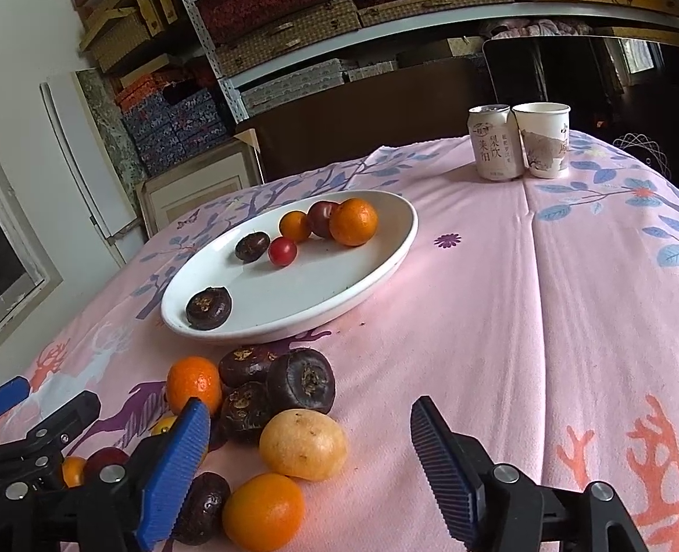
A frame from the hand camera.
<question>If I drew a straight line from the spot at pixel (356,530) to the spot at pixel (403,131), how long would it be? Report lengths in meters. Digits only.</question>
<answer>1.169</answer>
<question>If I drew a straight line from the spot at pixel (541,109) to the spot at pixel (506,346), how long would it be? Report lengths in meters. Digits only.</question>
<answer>0.341</answer>
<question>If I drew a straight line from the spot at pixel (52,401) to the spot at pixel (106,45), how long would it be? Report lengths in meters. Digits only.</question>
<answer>1.651</answer>
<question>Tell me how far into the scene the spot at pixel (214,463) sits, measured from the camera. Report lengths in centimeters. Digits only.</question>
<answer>18.3</answer>
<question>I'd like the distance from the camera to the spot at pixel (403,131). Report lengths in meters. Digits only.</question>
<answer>1.114</answer>
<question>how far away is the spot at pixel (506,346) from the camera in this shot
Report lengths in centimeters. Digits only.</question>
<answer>19.3</answer>
